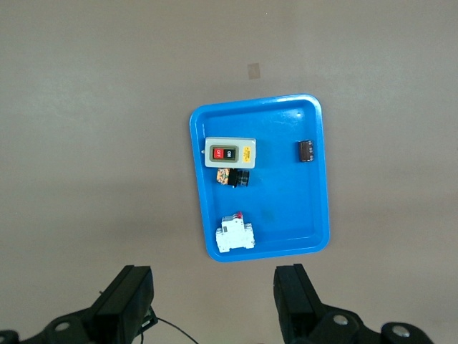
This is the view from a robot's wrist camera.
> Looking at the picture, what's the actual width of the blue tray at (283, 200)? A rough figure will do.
261 mm
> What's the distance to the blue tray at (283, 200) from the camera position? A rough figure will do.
602 mm
